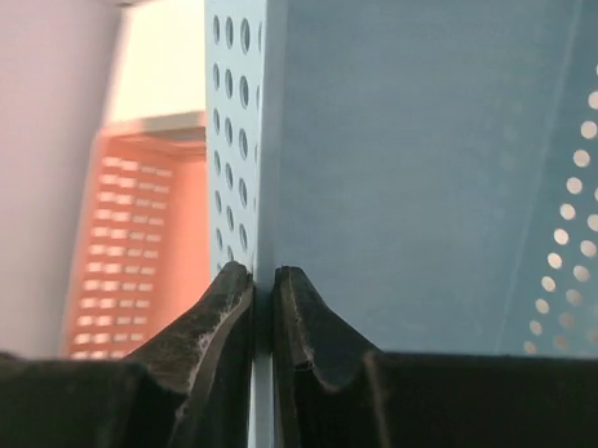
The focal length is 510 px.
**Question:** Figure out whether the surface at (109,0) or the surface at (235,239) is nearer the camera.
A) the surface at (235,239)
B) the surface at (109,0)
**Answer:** A

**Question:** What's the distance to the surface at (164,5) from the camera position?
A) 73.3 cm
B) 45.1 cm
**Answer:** A

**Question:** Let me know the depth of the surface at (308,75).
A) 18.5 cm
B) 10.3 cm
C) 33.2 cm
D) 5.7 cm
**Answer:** A

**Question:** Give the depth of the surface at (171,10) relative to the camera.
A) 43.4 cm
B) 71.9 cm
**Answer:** B

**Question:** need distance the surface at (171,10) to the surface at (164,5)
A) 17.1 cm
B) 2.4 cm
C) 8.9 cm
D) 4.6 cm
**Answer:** B

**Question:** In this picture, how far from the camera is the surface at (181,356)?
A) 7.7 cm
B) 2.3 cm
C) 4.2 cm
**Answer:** A

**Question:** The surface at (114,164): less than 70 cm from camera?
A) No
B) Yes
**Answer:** B

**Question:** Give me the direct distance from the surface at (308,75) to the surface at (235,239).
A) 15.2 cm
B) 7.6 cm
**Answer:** B

